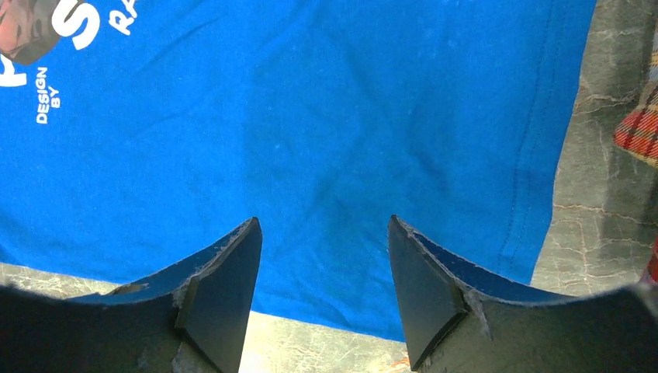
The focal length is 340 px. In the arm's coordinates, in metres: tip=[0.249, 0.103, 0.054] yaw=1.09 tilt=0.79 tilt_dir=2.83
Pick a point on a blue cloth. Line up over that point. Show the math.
Blue cloth: pixel (318, 116)
Where the gripper would land: (337, 208)
Offset right in the picture ~ -0.010 m
Offset up in the picture ~ 0.052 m
Picture right, in the arm's axes = (cos(yaw), sin(yaw)) = (cos(1.09), sin(1.09)) = (0.462, 0.887)
Picture up, in the arm's axes = (-sin(yaw), cos(yaw)) = (-0.887, 0.462)
Move = offset right * picture right + offset up * picture up = -0.010 * (0.462, 0.887) + 0.052 * (-0.887, 0.462) = (-0.051, 0.015) m
Target = tip + move = (0.249, 0.103) + (-0.051, 0.015) = (0.198, 0.118) m
Length of the move = sqrt((-0.051)**2 + 0.015**2) = 0.053 m
Lined up before the move (within 0.02 m)? 0.053 >= 0.02, so no
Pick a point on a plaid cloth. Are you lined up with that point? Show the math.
Plaid cloth: pixel (636, 132)
Where the gripper would land: (337, 208)
Offset right in the picture ~ 0.133 m
Offset up in the picture ~ 0.041 m
Picture right, in the arm's axes = (cos(yaw), sin(yaw)) = (cos(1.09), sin(1.09)) = (0.462, 0.887)
Picture up, in the arm's axes = (-sin(yaw), cos(yaw)) = (-0.887, 0.462)
Move = offset right * picture right + offset up * picture up = 0.133 * (0.462, 0.887) + 0.041 * (-0.887, 0.462) = (0.025, 0.137) m
Target = tip + move = (0.249, 0.103) + (0.025, 0.137) = (0.274, 0.240) m
Length of the move = sqrt(0.025**2 + 0.137**2) = 0.139 m
Lined up (within 0.02 m)? 0.139 >= 0.02, so no
